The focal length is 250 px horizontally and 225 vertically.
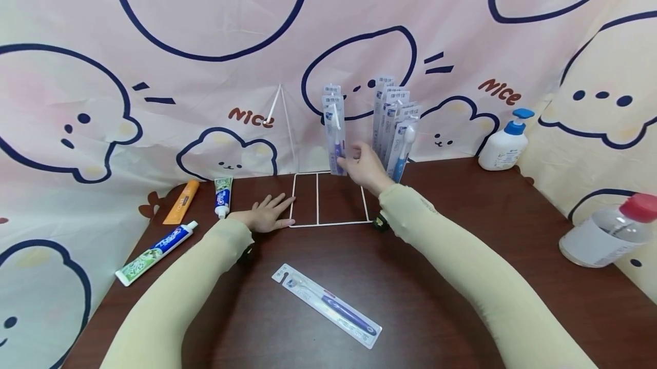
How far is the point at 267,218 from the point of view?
0.537 meters

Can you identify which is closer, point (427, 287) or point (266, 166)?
point (427, 287)

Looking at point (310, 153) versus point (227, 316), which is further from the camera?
point (310, 153)

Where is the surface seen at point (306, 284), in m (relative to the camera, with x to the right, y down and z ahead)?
(-0.053, 0.213, 0.470)

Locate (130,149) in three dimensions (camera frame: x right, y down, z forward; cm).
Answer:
(-46.7, -9.1, 56.1)

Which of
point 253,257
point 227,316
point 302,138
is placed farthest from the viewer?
point 302,138

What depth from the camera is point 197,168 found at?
2.169 feet

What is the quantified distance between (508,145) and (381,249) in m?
0.446

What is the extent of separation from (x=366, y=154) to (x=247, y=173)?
401 millimetres

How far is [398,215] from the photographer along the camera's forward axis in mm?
391

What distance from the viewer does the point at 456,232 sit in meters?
0.354

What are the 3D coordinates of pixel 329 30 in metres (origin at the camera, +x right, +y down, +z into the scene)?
(-0.010, -0.318, 0.454)

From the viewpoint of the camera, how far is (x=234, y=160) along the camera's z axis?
0.668 metres

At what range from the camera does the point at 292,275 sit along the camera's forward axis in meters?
0.487

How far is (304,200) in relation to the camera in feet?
2.108

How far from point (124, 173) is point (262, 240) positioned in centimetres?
36.4

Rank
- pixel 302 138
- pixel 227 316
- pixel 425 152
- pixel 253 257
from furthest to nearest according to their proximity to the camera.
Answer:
pixel 425 152
pixel 302 138
pixel 253 257
pixel 227 316

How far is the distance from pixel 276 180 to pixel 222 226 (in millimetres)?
297

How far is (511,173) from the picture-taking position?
0.682 meters

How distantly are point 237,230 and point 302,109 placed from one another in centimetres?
34.4

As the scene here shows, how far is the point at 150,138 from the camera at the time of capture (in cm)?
55.8

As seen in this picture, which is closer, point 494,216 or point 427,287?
point 427,287

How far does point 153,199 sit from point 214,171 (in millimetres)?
168
